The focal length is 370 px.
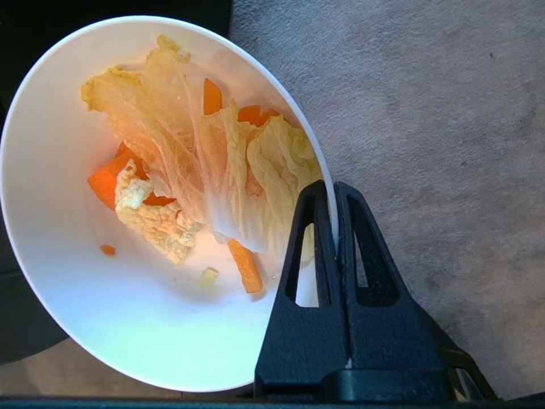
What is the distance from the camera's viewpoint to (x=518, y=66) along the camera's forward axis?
59.3cm

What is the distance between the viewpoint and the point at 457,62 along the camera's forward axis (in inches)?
24.26

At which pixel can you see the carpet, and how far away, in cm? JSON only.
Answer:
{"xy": [448, 142], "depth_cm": 65.7}

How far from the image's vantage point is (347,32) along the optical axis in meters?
0.651

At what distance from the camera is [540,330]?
0.718 metres

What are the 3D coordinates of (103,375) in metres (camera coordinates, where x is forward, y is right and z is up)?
(1.061, -0.475, -0.483)

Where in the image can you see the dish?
(107, 295)

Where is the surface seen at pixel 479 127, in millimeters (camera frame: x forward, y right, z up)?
(637, 380, 141)

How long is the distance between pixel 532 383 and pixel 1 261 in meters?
0.988

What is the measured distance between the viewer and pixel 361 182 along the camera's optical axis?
28.20 inches

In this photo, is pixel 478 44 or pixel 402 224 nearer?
pixel 478 44

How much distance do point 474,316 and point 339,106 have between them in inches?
20.77

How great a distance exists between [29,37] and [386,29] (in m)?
0.538

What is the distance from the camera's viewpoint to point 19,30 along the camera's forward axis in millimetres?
328

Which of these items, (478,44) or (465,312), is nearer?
(478,44)

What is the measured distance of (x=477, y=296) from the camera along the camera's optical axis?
2.394 feet

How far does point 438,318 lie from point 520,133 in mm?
414

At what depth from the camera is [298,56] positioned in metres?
0.685
